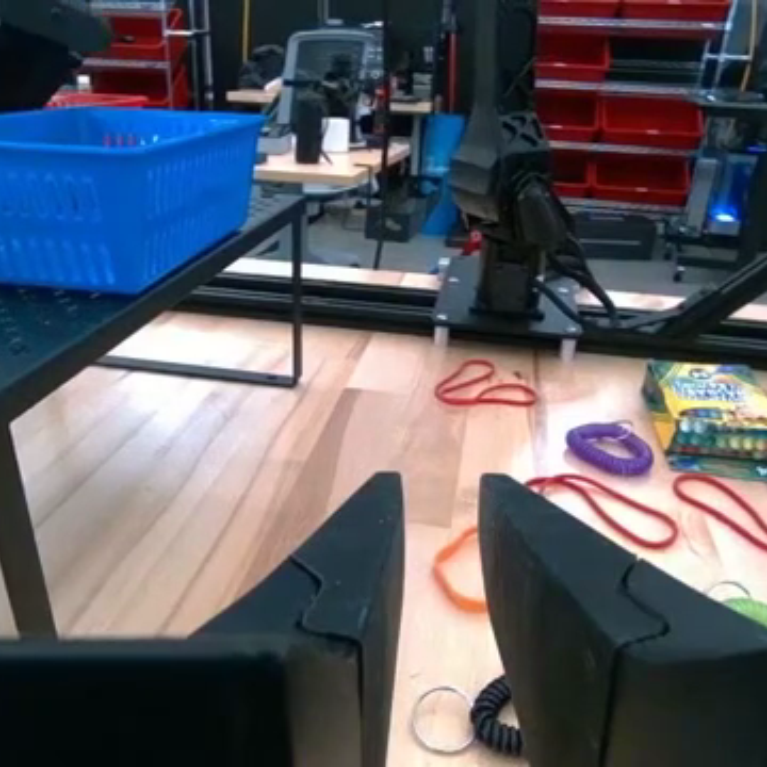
Query: If this photo were rotated 180 degrees, would the box @ x=723, y=429 end up right of centre?
Result: no
Query: Is the horizontal gap from the blue basket @ x=60, y=199 to the left edge bigger than half the image width?
Result: no
